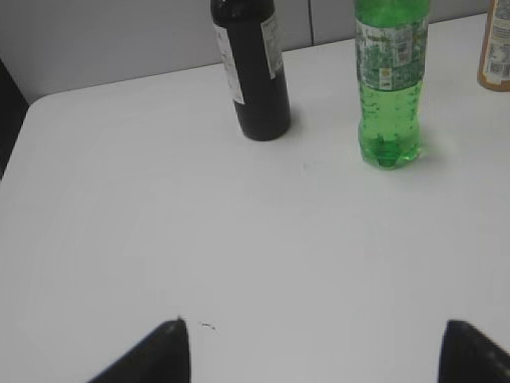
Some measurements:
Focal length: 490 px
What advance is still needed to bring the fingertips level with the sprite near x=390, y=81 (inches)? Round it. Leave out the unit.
13
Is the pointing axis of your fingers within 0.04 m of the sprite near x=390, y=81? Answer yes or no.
no
